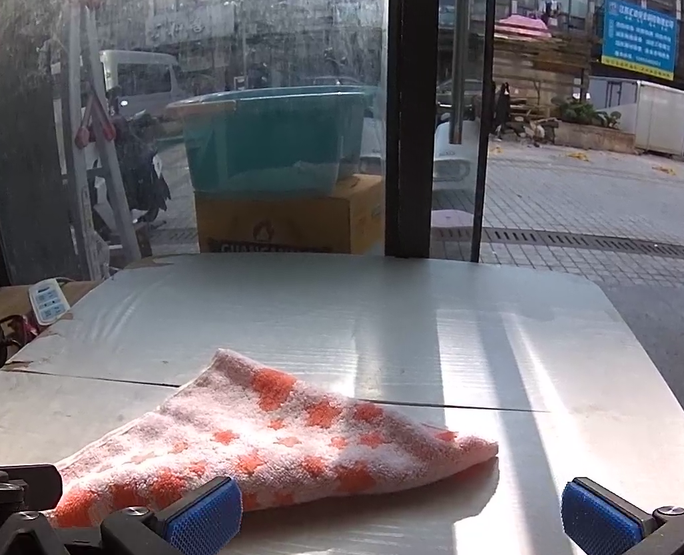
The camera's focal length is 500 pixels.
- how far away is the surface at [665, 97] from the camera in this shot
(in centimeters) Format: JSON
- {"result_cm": 485.4}
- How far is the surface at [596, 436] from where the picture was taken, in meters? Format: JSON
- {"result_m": 0.318}
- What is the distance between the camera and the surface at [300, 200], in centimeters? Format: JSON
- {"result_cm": 79.5}
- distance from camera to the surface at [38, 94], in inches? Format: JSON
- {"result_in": 27.0}
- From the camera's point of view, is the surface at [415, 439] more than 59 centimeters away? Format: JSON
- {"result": false}
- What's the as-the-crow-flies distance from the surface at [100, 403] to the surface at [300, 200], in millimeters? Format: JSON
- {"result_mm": 491}
